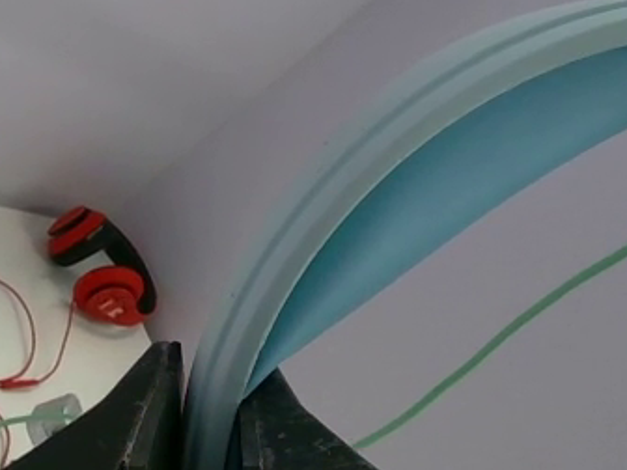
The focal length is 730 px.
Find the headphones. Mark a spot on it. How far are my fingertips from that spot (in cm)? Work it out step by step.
Where the fingertips would meet: at (209, 358), depth ~ 14.9 cm
Headphones: at (114, 295), depth ~ 88.6 cm
Ahead = object depth - fingertip depth = 88.6 - 14.9 = 73.7 cm
Right of the fingertips ~ -14.4 cm
Down from the fingertips ~ 0.4 cm
Distance = sqrt(ahead**2 + right**2 + down**2) = sqrt(73.7**2 + (-14.4)**2 + 0.4**2) = 75.1 cm
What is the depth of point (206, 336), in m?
0.117
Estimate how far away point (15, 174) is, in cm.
88.2
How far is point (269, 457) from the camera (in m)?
0.087
